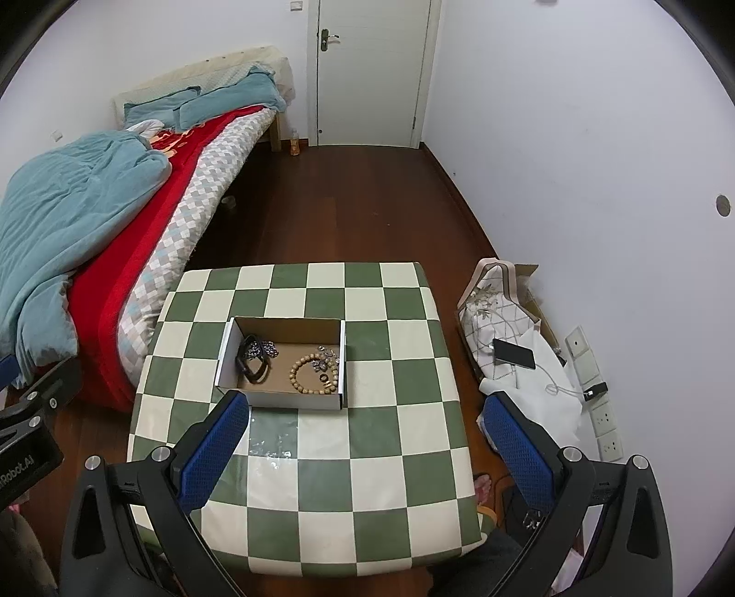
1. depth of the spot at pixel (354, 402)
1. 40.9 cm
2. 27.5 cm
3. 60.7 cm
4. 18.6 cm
1. 40.9 cm
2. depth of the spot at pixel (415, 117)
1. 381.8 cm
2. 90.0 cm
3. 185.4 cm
3. 185.4 cm
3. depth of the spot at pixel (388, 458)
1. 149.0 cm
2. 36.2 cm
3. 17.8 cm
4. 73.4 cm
2. 36.2 cm
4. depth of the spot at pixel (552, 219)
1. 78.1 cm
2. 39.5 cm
1. 78.1 cm
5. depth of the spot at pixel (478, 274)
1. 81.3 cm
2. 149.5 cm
1. 81.3 cm
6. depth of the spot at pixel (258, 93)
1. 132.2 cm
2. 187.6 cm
1. 132.2 cm
